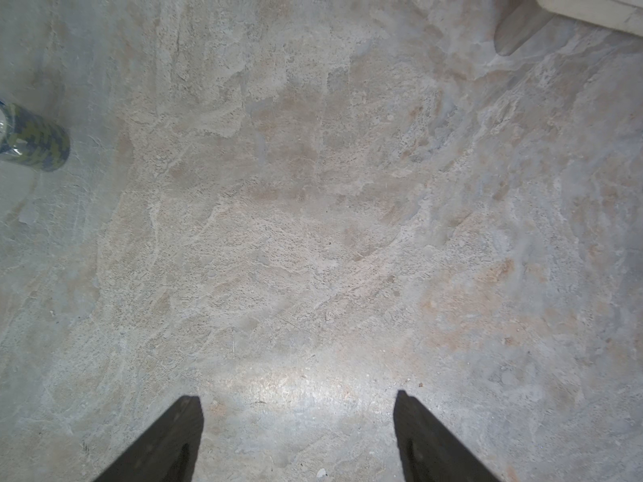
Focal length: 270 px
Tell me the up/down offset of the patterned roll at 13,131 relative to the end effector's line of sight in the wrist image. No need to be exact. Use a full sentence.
Measured in the wrist cam image, the patterned roll at 13,131's vertical distance from the end effector's aim line is 74 mm up.
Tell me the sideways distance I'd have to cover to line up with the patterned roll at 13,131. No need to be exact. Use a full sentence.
Taken left-right from the claw, the patterned roll at 13,131 is located 189 mm to the left.
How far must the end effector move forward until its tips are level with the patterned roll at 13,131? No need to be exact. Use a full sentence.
Looking down the gripper's axis, the fingertips are behind the patterned roll at 13,131 by 130 mm.
